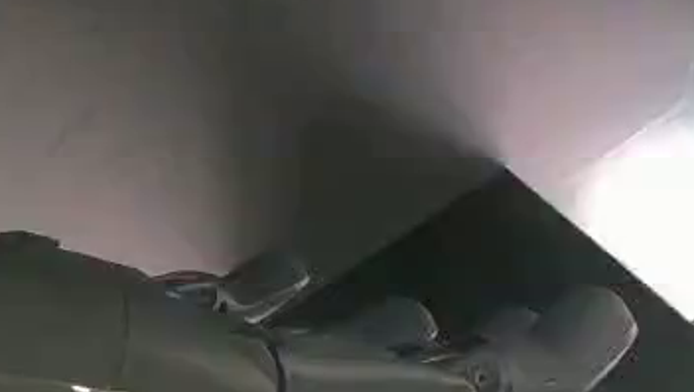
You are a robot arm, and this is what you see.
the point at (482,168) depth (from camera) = 377 mm
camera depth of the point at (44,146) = 230 mm
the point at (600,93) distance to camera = 404 mm
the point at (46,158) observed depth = 234 mm
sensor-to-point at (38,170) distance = 235 mm
